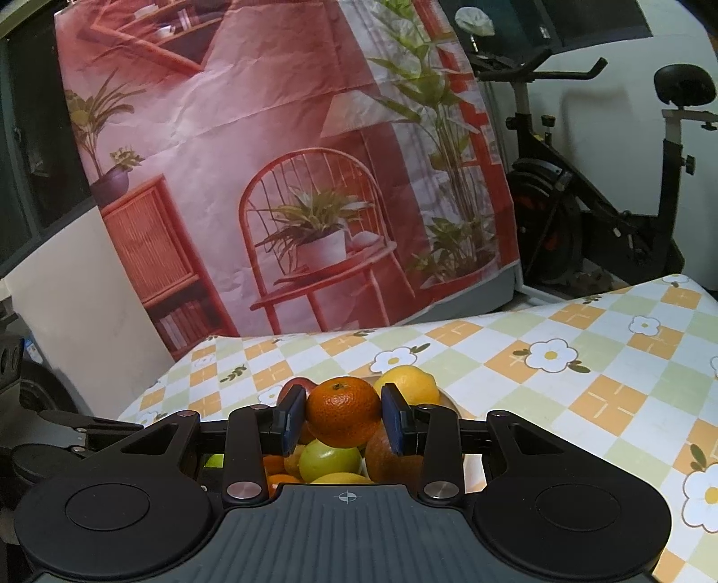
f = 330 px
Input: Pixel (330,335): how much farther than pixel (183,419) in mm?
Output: 426 mm.
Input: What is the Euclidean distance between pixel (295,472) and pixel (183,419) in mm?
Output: 191 mm.
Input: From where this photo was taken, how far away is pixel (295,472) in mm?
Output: 247 mm.
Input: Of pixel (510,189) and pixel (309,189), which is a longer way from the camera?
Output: Pixel (510,189).
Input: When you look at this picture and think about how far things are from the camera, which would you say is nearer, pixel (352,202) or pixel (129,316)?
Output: Pixel (352,202).
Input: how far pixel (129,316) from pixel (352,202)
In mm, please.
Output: 892 mm.
